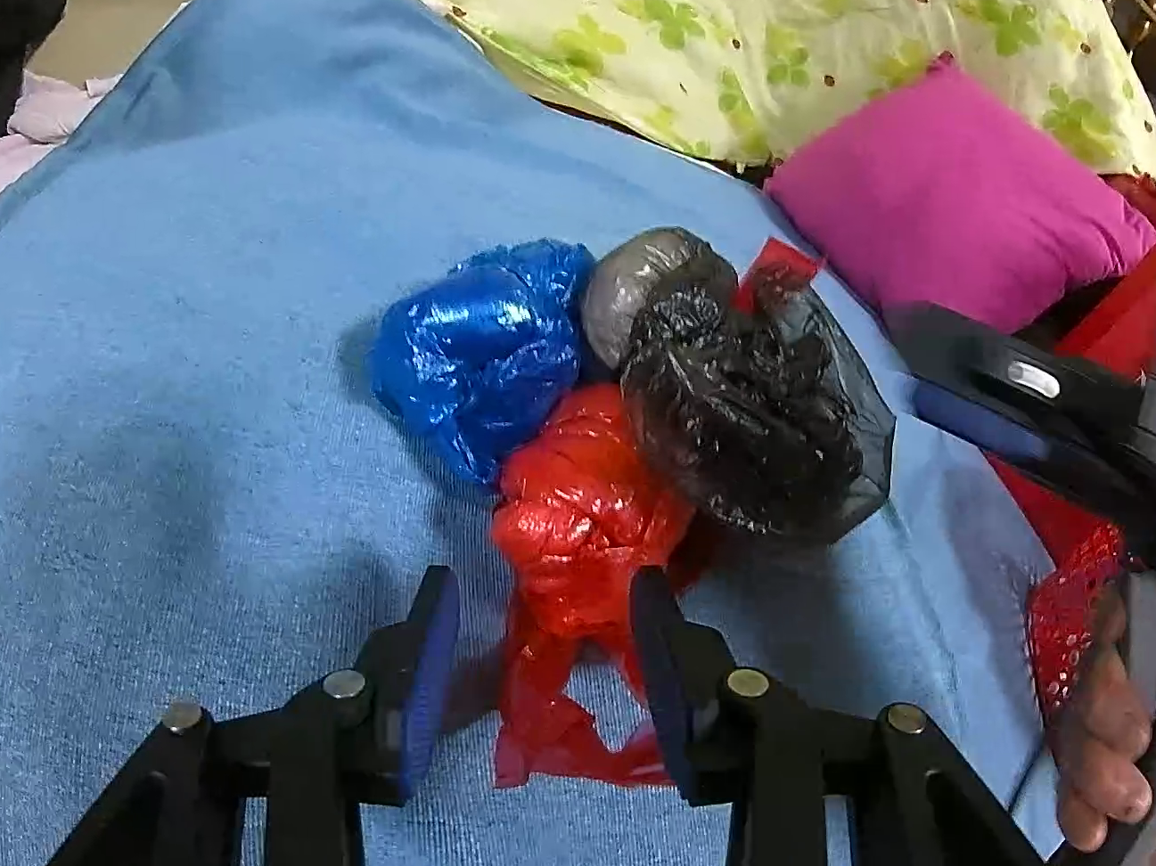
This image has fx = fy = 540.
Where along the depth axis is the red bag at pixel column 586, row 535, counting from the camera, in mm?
130mm

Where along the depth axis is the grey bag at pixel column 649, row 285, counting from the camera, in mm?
159mm

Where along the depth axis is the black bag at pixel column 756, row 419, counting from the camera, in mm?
131mm

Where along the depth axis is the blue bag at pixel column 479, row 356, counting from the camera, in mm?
156mm

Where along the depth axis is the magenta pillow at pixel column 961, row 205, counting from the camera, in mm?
353mm

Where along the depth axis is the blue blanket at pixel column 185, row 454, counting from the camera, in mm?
140mm

